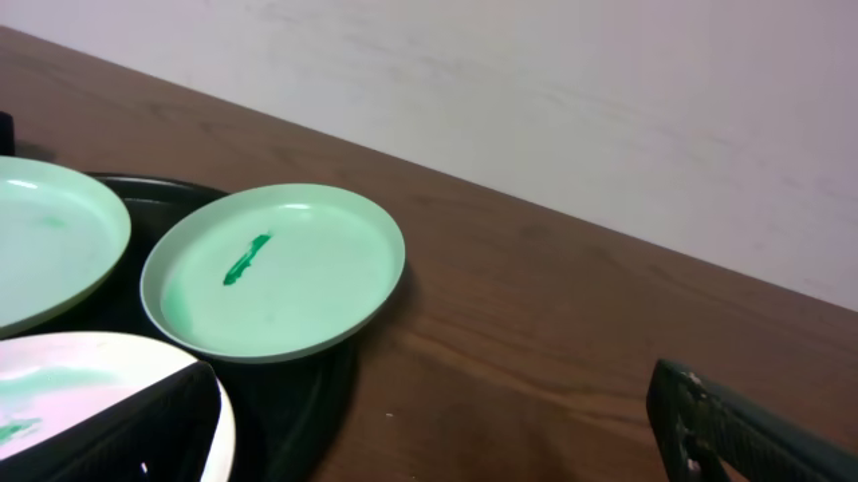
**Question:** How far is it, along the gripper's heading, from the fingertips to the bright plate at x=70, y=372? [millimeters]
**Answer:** 112 mm

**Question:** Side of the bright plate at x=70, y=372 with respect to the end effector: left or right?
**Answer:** Left

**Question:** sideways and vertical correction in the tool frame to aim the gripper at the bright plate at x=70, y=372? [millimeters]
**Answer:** Left: 196 mm, down: 95 mm

